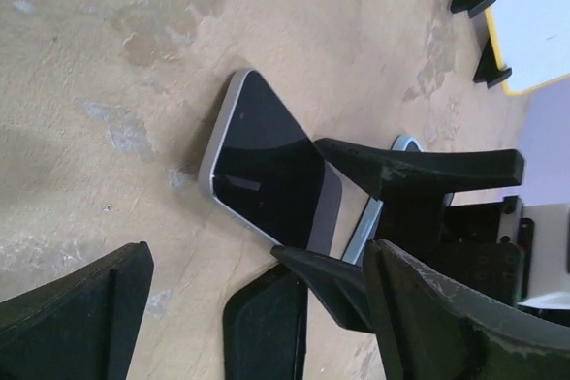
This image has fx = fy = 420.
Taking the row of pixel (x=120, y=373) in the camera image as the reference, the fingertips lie above it.
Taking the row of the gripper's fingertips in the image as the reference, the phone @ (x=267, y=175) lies above it.
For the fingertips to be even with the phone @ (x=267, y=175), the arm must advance 0.073 metres.
